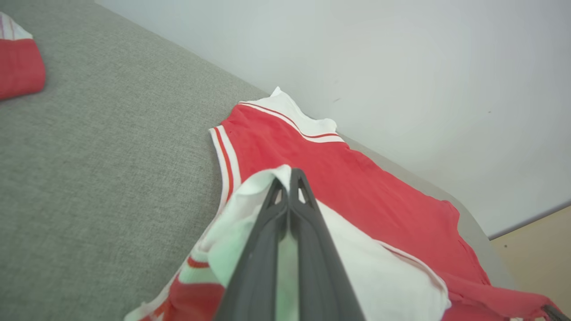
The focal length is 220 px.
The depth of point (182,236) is 12.8 centimeters.
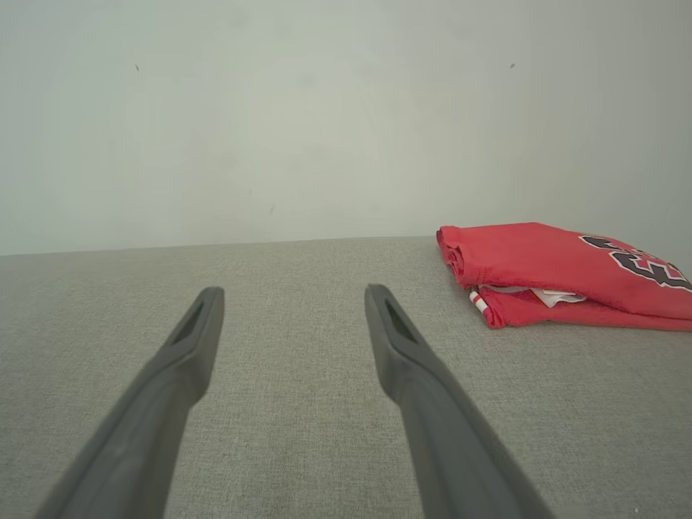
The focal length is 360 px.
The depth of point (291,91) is 56.7 centimeters.
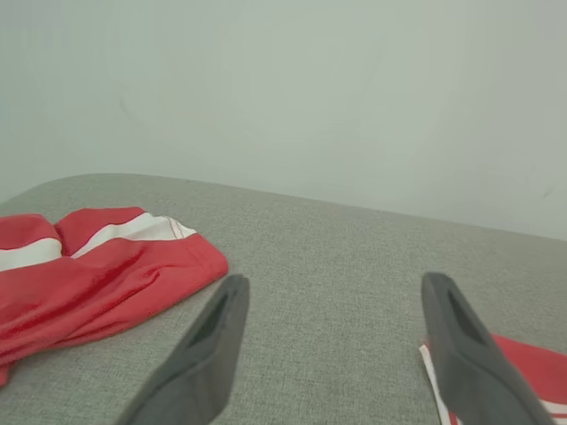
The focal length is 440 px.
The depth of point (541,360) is 22.7 centimeters.
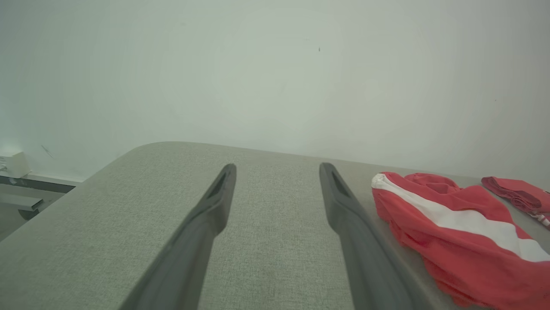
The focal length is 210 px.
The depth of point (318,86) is 59.1 centimeters.
